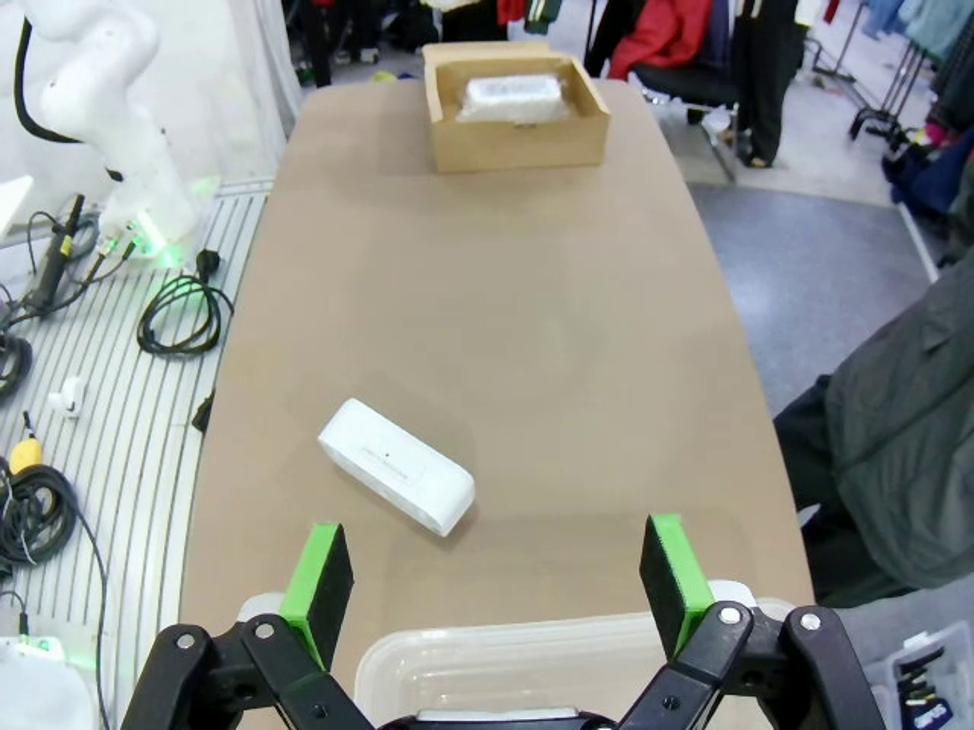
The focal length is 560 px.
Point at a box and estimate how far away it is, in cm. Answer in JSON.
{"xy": [516, 136], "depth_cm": 70.4}
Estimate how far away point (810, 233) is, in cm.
209.8
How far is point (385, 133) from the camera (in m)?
0.799
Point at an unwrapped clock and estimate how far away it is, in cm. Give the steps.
Position in the image: (397, 467)
Opposite edges: (330, 418), (465, 512)
Size in the image = sqrt((465 - 330)^2 + (512 - 418)^2) = 165 px
Real size: about 13.8 cm
Depth = focal length * real size / size in the image = 560 * 13.8 / 165 = 46.8 cm
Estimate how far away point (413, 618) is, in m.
0.440
